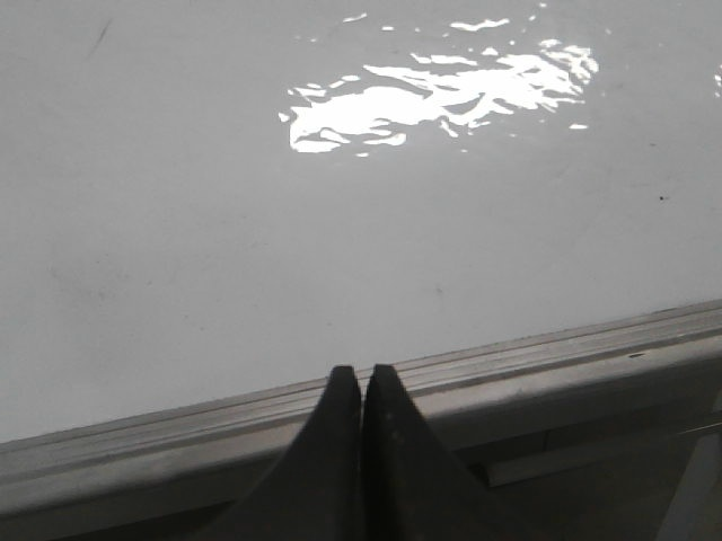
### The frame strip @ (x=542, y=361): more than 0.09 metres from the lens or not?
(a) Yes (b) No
(a) Yes

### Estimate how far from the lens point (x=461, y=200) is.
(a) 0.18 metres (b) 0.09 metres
(a) 0.18 metres

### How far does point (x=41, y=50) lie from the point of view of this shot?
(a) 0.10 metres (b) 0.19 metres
(b) 0.19 metres

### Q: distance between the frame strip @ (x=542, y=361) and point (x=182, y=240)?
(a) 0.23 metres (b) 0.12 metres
(b) 0.12 metres

